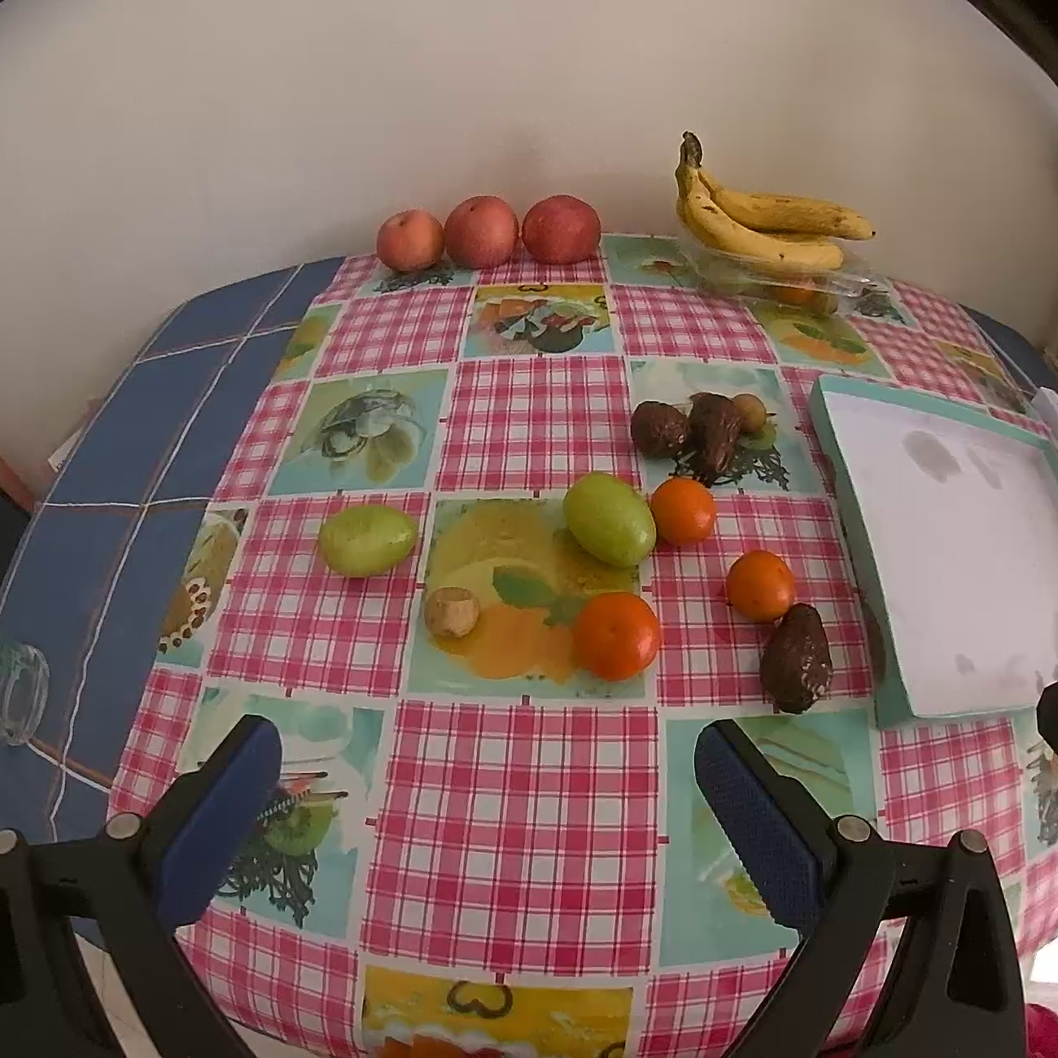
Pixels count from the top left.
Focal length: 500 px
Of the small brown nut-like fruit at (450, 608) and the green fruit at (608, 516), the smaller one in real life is the small brown nut-like fruit.
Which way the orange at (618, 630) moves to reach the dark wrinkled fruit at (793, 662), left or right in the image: right.
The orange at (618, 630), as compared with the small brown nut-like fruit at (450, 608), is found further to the right in the image.
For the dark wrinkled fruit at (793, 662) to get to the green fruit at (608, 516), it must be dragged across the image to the left.
